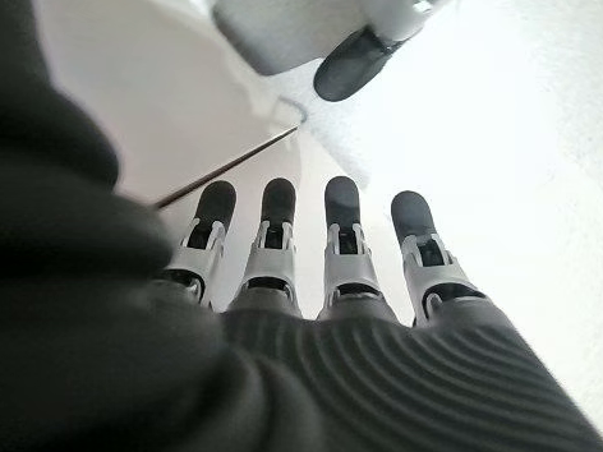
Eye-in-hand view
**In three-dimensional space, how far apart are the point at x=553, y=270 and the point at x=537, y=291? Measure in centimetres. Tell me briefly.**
~3.6 cm

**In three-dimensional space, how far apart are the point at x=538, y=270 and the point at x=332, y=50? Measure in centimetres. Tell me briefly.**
~39.9 cm

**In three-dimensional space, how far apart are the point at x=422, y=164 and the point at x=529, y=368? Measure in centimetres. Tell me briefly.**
~47.5 cm

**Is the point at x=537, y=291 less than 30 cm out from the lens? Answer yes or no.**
No.

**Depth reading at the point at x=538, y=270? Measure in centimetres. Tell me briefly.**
53.6 cm from the camera.

